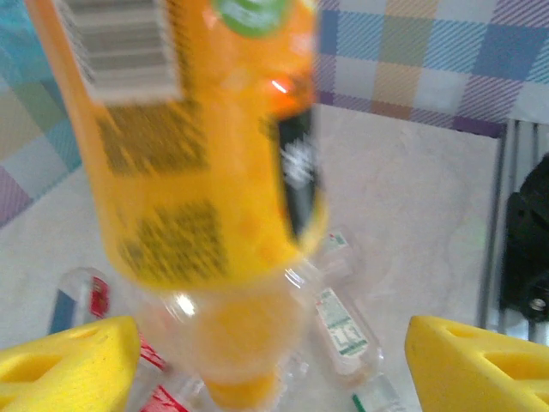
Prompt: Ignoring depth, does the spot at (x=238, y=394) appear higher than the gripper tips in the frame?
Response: no

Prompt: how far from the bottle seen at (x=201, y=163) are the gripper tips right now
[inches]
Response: 2.1 inches

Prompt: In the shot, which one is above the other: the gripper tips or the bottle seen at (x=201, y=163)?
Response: the bottle seen at (x=201, y=163)

